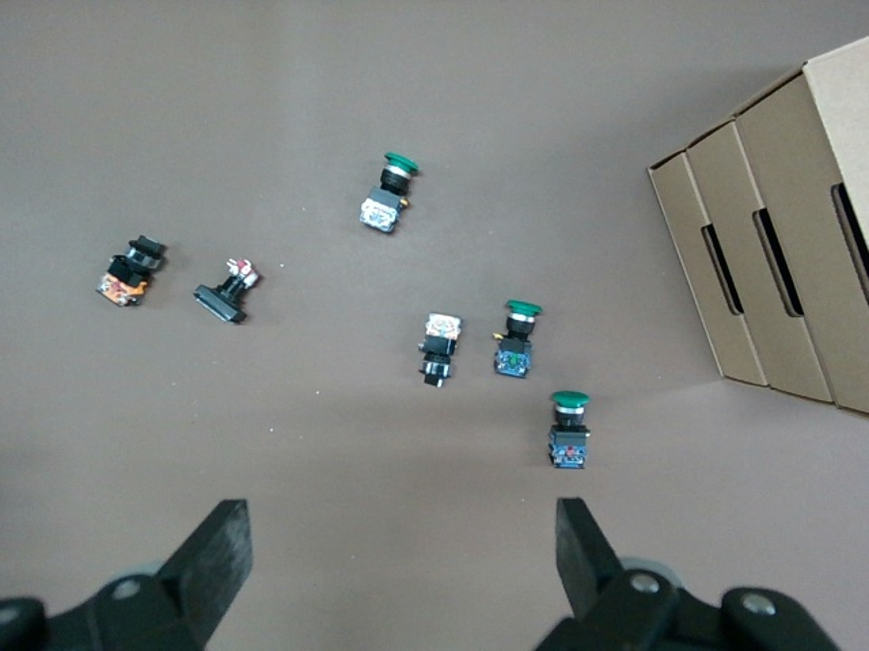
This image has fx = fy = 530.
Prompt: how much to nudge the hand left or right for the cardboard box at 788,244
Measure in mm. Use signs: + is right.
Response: 271

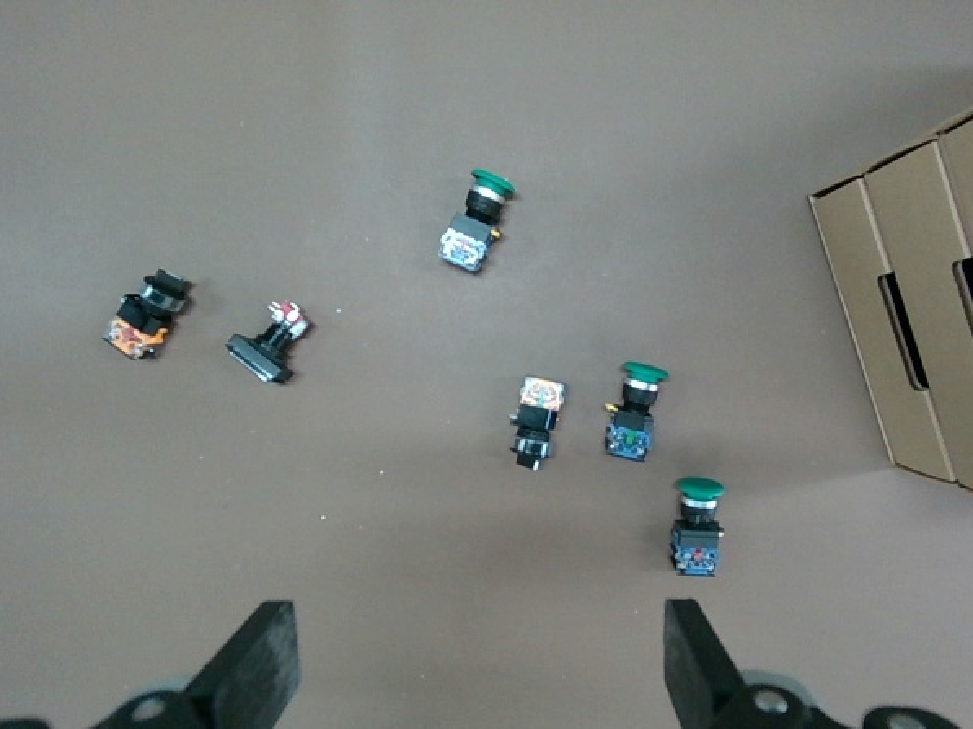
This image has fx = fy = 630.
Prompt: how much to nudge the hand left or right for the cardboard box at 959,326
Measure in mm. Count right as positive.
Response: 287

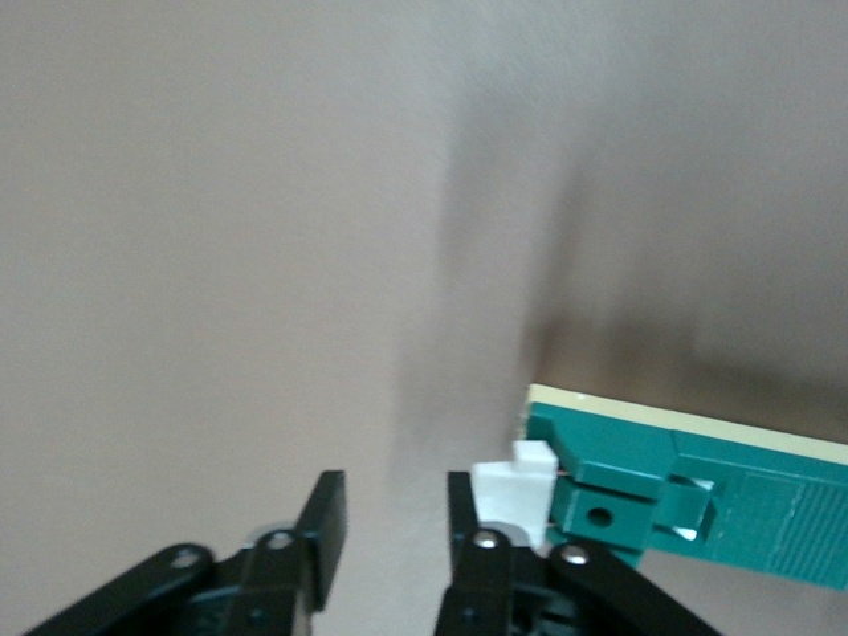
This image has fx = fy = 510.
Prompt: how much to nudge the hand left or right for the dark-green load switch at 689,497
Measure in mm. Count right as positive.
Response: 99

